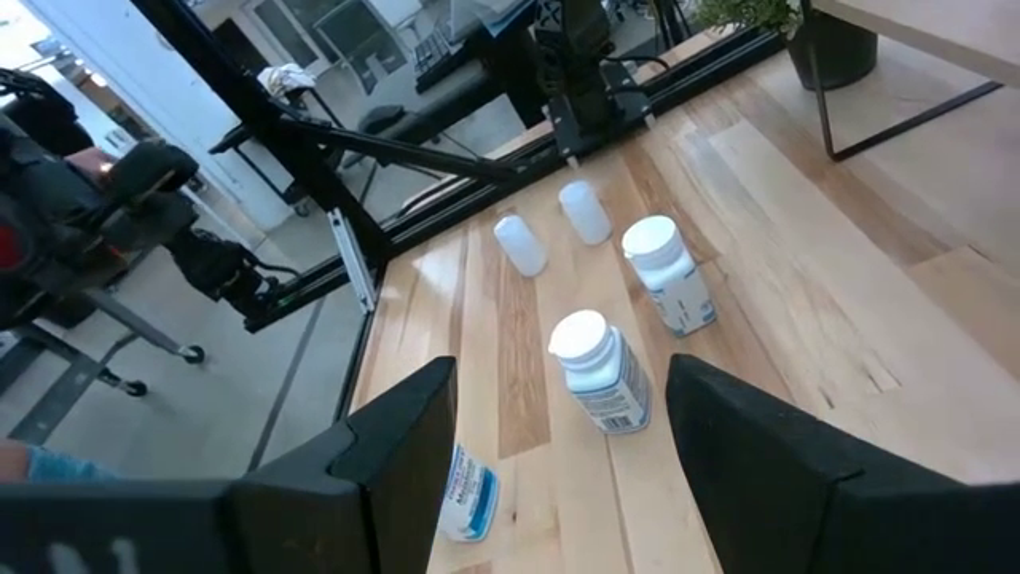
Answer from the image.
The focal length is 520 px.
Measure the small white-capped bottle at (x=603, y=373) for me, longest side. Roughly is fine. 9 cm.
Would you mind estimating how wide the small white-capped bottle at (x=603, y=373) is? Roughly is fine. 5 cm.
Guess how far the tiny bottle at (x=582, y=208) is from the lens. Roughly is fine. 51 cm.
